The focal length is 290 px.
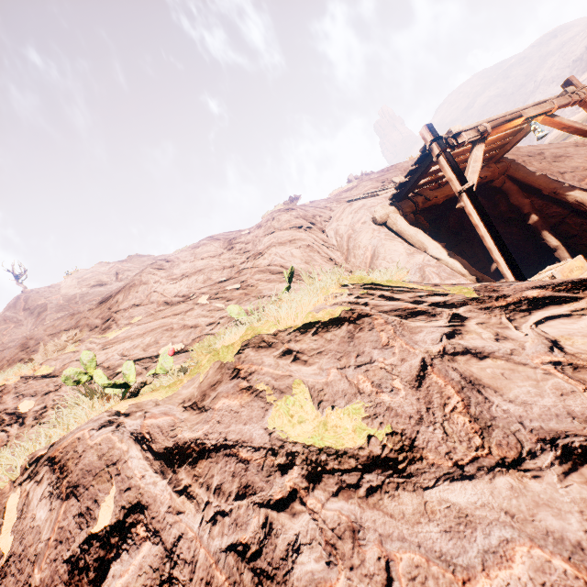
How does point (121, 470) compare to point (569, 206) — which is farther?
point (569, 206)

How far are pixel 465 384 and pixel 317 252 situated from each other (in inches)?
282

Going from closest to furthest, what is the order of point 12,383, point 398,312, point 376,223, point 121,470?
point 121,470 < point 398,312 < point 12,383 < point 376,223

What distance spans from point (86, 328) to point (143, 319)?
10.5 feet

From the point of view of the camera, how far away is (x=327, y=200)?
12.0 metres

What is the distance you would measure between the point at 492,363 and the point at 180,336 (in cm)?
521

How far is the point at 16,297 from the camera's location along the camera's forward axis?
95.9 ft

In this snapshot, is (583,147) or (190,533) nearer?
(190,533)

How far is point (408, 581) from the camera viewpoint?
2.41ft

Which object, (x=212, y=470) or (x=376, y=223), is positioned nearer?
(x=212, y=470)

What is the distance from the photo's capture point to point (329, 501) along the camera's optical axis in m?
0.96

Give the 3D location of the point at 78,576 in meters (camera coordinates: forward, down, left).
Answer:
(1.06, 1.02, 0.77)

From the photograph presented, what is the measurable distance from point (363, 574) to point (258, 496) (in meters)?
0.41

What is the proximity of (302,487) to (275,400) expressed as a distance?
0.43 metres

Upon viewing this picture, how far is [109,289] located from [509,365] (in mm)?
34313

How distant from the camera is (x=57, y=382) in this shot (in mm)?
5418

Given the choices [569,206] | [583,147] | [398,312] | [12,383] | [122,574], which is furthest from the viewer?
[583,147]

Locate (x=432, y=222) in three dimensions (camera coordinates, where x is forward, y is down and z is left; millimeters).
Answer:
(11398, -2761, -5396)

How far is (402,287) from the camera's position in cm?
212

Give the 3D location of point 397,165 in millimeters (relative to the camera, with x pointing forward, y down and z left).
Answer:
(13188, -5749, -4677)

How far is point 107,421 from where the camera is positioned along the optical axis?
64.2 inches

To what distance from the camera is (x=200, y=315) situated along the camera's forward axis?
616cm

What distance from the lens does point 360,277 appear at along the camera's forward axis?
2396 millimetres
